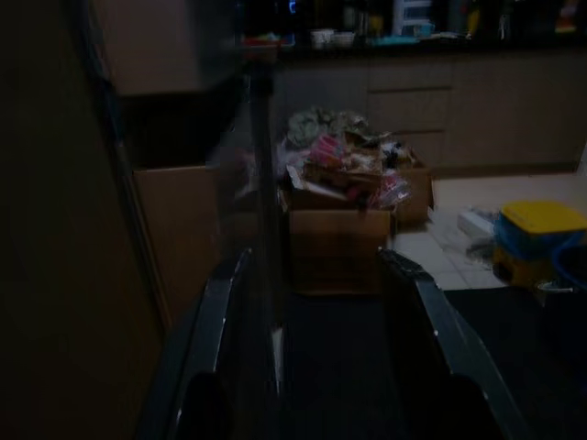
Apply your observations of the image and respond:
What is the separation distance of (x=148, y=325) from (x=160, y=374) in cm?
28.7

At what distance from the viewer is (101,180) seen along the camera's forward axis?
10.53 inches

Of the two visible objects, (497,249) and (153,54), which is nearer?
(153,54)

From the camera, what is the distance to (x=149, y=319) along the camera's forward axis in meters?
0.324

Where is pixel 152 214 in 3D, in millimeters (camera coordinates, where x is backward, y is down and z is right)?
(-283, -5, -109)

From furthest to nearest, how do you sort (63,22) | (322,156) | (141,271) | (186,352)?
(322,156)
(141,271)
(63,22)
(186,352)

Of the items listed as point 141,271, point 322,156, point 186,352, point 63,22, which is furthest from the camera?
point 322,156

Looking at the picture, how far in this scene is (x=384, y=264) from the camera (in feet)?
0.339

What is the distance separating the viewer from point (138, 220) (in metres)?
0.284

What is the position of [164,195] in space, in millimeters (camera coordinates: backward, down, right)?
(-279, -18, -98)

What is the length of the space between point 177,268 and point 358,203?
1.098 m

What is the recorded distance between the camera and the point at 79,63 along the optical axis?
0.231 meters

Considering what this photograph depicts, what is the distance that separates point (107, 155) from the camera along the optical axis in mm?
260

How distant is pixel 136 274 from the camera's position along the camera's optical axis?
304 mm

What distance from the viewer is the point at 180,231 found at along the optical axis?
11.55 inches

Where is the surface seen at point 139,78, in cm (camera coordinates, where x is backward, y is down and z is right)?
(-24.2, -9.3, -10.2)

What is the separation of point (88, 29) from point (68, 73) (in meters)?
0.031

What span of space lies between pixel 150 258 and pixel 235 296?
23.9 centimetres

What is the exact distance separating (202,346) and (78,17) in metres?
0.233

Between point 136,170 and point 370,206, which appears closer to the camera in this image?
point 136,170

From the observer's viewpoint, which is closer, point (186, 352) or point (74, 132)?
point (186, 352)

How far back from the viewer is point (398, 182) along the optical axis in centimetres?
139.2

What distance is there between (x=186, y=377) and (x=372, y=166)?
1.401 metres
